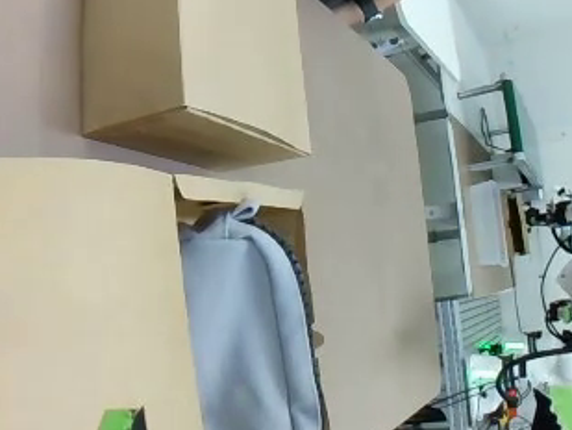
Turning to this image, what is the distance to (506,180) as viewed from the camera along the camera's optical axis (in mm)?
2228

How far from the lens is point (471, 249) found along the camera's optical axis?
6.636ft

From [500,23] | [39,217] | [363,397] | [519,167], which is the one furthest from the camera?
[500,23]

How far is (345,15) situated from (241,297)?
68.2 cm

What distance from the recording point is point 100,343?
1.011 feet

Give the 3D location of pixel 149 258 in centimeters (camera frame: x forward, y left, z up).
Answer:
(35.0, 7.3, -2.3)

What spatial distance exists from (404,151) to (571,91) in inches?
106.02

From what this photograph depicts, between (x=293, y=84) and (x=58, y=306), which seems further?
(x=293, y=84)

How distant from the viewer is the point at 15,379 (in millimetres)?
258

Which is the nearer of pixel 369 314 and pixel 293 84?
pixel 293 84

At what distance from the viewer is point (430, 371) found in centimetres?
111.6

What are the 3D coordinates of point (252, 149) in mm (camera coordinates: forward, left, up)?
(520, 26, 51)

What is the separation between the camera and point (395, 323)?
38.34 inches

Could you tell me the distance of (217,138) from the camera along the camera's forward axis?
47.9cm

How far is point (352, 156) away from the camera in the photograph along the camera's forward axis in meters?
0.905

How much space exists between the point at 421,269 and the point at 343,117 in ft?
1.180

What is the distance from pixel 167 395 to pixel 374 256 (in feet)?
2.030
